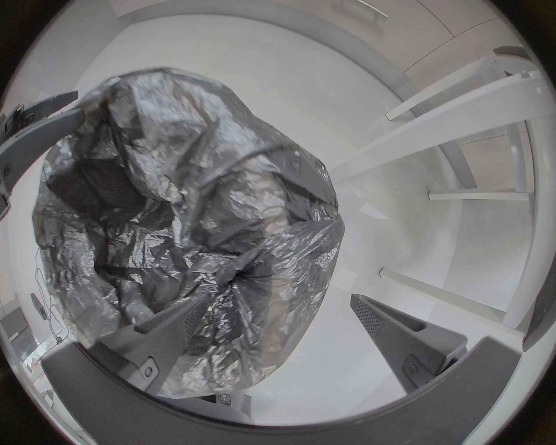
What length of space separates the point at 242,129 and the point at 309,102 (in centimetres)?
36.8

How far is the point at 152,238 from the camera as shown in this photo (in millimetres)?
170

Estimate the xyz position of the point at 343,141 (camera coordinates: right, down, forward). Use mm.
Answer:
(168, -206, 339)

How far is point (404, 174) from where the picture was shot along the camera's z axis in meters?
0.386

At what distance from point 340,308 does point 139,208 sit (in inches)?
19.60

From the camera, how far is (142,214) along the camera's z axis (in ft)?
0.512

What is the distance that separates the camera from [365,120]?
34.7 cm

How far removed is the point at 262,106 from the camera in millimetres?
297

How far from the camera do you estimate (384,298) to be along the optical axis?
0.406 metres

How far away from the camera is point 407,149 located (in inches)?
4.51

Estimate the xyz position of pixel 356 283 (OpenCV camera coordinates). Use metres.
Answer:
(0.225, 0.174, 0.376)

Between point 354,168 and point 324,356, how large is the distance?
559 mm

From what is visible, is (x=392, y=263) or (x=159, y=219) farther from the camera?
(x=392, y=263)

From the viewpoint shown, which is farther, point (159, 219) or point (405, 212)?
point (405, 212)

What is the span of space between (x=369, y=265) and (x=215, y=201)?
17.48 inches

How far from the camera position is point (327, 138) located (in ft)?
1.084

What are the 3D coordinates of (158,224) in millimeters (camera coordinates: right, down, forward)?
(-167, 3, 176)

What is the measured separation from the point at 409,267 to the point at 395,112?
52.4cm

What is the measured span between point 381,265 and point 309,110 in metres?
0.478

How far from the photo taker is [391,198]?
380 mm

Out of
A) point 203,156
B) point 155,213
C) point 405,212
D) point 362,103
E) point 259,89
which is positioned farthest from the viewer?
point 405,212

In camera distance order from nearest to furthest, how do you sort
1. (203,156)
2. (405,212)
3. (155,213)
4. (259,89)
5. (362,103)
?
1. (203,156)
2. (155,213)
3. (259,89)
4. (362,103)
5. (405,212)

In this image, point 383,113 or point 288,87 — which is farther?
point 383,113
